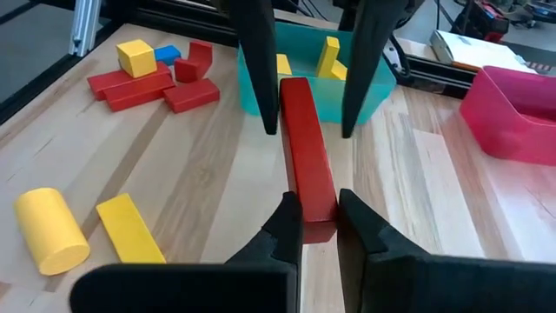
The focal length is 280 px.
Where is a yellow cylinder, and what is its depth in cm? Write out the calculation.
Location: (55, 238)
Edges: (32, 189), (69, 269)
Apparent span = √((69 − 32)² + (269 − 189)²) = 88 px
True span ≈ 6.6 cm
Distance from the camera = focal length × true span ÷ apparent span = 280 × 6.6 ÷ 88 = 21.0 cm
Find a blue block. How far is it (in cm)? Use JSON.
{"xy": [167, 53], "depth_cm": 37.9}
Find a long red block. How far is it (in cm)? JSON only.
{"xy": [309, 175], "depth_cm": 10.9}
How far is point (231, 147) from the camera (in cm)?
31.0
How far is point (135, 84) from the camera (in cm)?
32.6
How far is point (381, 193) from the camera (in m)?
0.305
